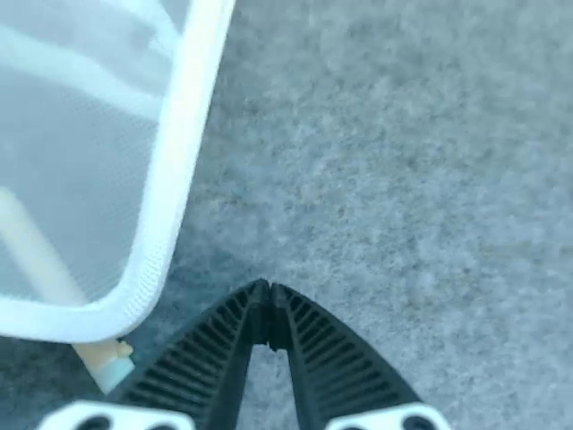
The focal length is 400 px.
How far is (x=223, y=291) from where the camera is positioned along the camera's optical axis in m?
0.15

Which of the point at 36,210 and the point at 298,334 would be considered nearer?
the point at 298,334

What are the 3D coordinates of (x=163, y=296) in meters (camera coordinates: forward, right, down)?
(0.146, -0.048, 0.029)

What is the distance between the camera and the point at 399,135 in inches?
6.39

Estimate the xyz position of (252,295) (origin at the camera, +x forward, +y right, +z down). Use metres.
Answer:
(0.118, -0.013, 0.023)

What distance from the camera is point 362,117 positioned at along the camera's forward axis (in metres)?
0.16

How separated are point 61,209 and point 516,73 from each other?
19.0cm

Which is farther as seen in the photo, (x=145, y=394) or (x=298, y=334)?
(x=298, y=334)

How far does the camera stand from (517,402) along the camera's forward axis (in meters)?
0.14

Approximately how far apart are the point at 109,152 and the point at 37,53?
5.8 cm

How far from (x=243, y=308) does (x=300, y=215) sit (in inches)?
2.00

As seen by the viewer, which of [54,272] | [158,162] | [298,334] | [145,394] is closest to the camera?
[145,394]

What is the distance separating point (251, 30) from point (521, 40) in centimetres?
11.6

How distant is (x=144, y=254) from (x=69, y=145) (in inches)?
2.70

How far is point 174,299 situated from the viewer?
146 millimetres

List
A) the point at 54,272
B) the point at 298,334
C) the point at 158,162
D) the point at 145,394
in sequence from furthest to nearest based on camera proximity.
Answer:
the point at 54,272 > the point at 158,162 > the point at 298,334 > the point at 145,394

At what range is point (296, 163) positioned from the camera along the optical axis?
0.522 feet

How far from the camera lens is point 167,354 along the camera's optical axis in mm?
93

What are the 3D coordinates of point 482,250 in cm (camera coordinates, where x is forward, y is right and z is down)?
(15.1, 6.9, 1.3)

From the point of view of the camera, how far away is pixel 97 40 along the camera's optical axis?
17.2cm

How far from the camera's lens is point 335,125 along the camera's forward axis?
16.3 cm

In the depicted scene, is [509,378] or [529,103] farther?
[529,103]

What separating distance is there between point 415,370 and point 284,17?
151 millimetres
